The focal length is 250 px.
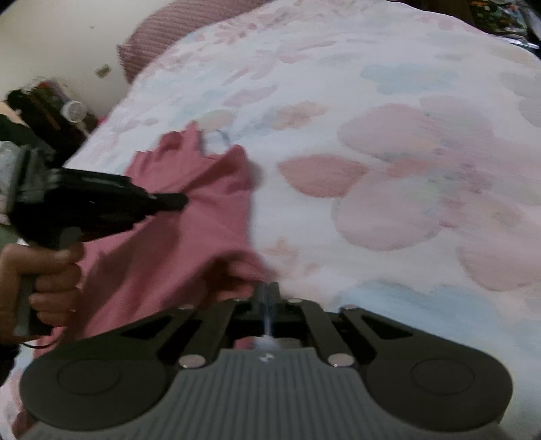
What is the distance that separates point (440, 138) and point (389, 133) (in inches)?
1.87

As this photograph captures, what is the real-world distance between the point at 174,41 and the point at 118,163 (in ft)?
5.25

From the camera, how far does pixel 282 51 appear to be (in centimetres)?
48.8

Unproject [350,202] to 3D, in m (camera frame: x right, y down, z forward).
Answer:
(0.058, -0.018, 0.174)

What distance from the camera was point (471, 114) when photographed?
0.537 feet

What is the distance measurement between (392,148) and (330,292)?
0.13 meters

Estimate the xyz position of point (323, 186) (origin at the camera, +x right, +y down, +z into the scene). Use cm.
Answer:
(4.2, -3.2, 19.3)

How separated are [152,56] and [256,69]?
1.72m

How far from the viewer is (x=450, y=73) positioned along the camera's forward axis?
21.2 cm

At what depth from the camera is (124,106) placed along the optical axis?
1149mm

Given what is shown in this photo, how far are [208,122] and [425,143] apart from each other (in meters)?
0.32

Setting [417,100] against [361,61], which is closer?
[417,100]

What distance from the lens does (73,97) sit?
1.92m

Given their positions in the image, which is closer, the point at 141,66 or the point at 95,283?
the point at 95,283

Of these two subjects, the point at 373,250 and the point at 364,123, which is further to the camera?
the point at 364,123

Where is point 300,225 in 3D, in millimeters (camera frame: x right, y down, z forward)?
(22, -1, 183)

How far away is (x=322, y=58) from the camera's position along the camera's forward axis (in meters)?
0.36

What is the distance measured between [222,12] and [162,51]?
0.58 metres

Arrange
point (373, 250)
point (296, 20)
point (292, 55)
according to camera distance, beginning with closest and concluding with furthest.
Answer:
point (373, 250)
point (292, 55)
point (296, 20)

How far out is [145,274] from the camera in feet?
0.66

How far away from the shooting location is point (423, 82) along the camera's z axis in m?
0.22

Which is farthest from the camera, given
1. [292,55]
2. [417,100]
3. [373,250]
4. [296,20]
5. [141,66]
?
[141,66]

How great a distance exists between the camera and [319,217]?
0.18 m
